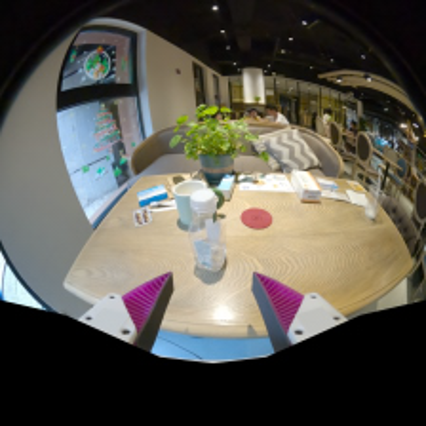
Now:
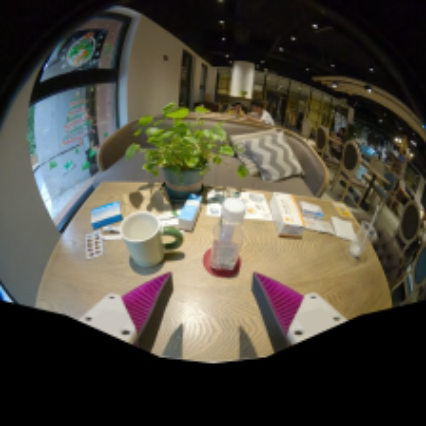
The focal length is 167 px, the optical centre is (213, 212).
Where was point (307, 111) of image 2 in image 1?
[319, 110]
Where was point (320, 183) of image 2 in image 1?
[336, 171]
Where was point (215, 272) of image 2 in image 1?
[252, 225]
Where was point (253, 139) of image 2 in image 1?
[272, 138]
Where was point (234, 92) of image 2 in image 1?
[248, 98]
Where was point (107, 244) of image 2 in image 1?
[155, 214]
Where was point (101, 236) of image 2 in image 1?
[149, 210]
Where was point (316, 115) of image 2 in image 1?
[328, 113]
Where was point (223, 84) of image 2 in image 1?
[236, 92]
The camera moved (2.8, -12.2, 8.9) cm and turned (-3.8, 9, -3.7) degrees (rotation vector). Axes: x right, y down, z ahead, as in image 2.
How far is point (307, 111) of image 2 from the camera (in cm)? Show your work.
Match in image 1: (319, 110)
Lens distortion: too large to triangulate
Depth ≈ 455.4 cm
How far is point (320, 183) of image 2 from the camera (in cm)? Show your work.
Match in image 1: (336, 171)
Lens distortion: too large to triangulate
Depth ≈ 104.4 cm
